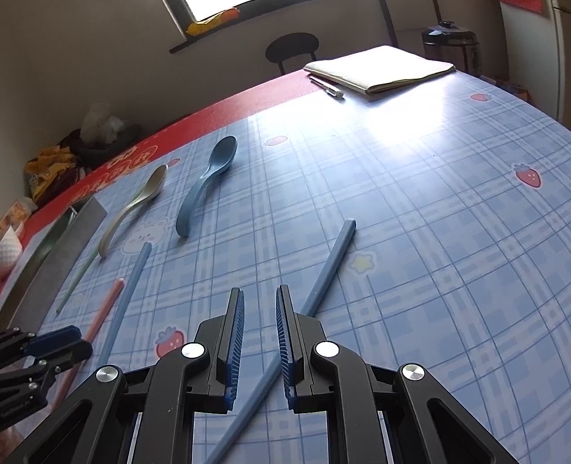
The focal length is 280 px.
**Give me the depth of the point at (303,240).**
about 19.3 cm

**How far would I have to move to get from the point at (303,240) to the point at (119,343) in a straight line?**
about 16.2 cm

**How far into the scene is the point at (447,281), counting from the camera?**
about 13.4 cm

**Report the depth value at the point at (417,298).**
about 13.5 cm

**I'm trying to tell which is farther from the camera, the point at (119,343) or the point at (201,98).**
the point at (201,98)

